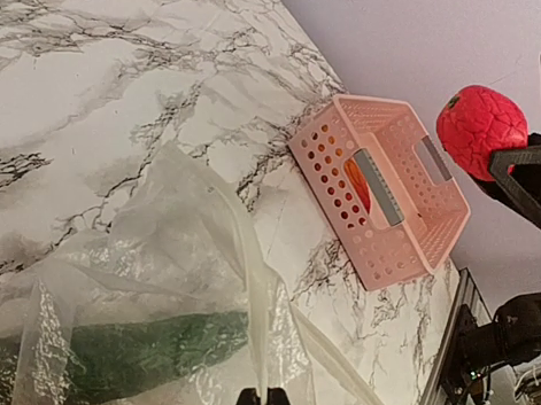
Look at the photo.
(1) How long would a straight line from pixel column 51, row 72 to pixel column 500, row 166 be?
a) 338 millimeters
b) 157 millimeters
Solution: a
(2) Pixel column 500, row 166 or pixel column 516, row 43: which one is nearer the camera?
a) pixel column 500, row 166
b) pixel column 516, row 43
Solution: a
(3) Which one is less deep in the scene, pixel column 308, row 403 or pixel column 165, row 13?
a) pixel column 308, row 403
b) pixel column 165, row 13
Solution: a
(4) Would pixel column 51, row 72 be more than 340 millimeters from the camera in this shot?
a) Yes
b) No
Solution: b
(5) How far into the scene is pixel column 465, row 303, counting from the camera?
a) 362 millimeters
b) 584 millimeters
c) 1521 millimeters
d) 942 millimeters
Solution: b
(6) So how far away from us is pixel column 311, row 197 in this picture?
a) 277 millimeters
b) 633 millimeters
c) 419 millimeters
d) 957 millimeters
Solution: c
